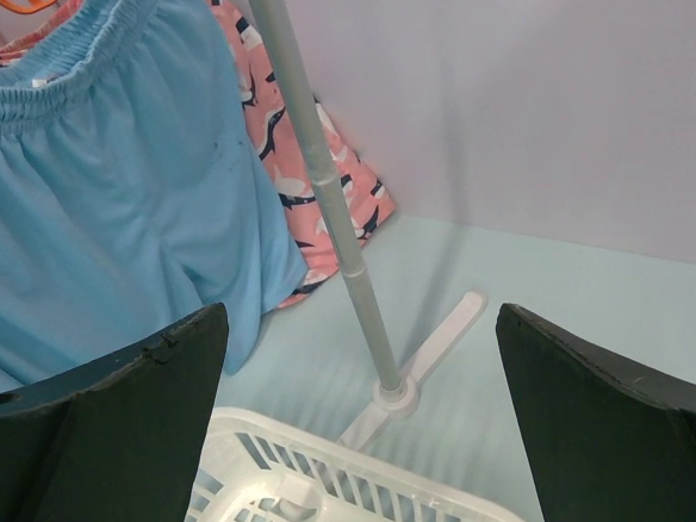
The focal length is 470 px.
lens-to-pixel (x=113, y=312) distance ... 0.536 metres
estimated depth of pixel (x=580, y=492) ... 0.091 metres
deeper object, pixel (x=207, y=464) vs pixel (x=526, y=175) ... pixel (x=526, y=175)
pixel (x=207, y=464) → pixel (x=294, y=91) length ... 0.400 metres
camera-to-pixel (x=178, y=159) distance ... 0.545 metres
